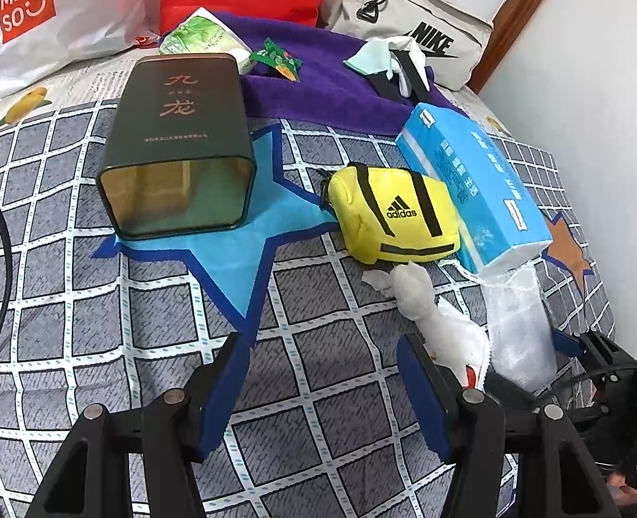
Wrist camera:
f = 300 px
Input: Is point <225, 207> more distant from the camera than 9.3 inches? Reply YES or NO.
Output: NO
Input: What depth would a depth sensor at the camera report for point <270, 189>?
Output: Around 7.8 inches
Input: What's the distance from my viewpoint to point <339, 427>?
Output: Around 5.3 inches
Input: What depth does the camera see point <90, 388> at?
Output: Around 4.0 inches
Input: What's the distance to point <366, 120> from the camera position?
Output: Around 10.0 inches
Input: Range to point <315, 111>?
Output: Around 9.3 inches
Input: Checking: how far is point <80, 353> from my camera right now?
Output: Around 4.3 inches
